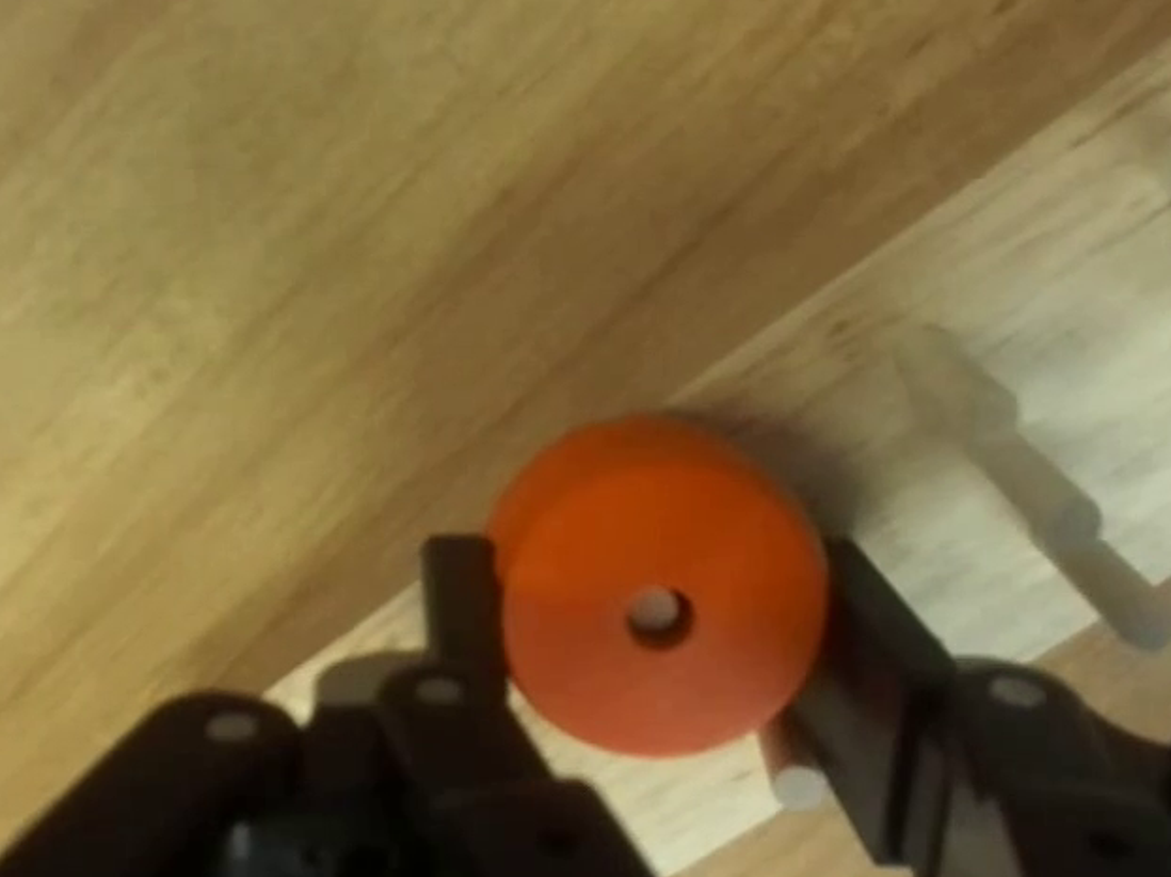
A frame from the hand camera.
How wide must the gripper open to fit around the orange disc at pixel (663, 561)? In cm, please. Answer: About 3.5 centimeters, judging by the image.
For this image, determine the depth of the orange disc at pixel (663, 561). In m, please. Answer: 0.149 meters from the camera.
